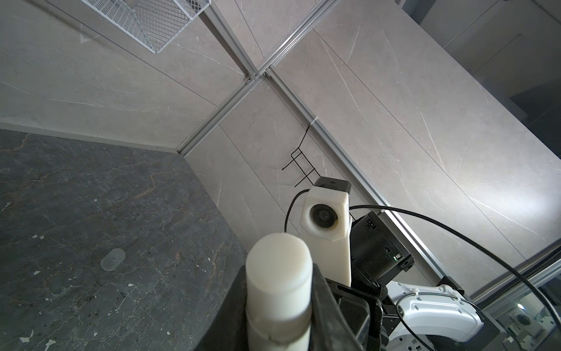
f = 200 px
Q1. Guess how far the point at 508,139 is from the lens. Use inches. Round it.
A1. 23 in.

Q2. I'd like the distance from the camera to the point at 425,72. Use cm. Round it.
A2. 65 cm.

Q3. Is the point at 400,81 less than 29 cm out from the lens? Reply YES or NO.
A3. NO.

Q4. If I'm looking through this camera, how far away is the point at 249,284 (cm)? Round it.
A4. 6 cm.

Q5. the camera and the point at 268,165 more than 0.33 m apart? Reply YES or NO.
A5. YES.

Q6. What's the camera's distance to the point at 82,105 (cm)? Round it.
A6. 44 cm.

